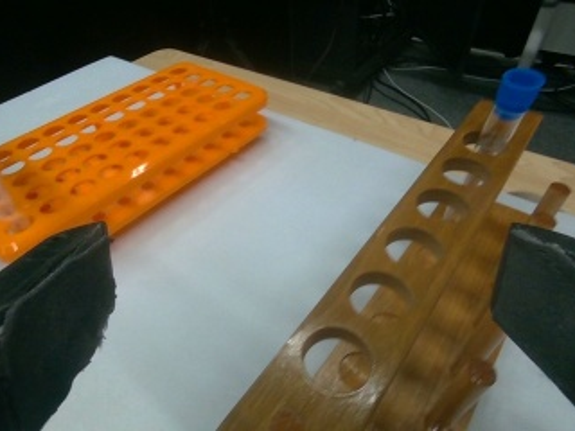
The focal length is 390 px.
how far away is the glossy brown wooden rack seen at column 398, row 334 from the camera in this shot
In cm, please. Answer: Approximately 13.3 cm.
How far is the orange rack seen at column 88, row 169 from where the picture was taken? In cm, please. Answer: Approximately 28.2 cm.
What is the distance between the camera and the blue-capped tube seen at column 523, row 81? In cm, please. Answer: Approximately 17.6 cm.
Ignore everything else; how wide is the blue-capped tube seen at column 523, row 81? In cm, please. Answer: Approximately 1.4 cm.
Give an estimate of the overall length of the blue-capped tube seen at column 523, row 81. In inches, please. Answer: Approximately 1.6 in.
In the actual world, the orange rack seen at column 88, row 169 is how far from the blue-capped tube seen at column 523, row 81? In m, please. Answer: Approximately 0.267 m.
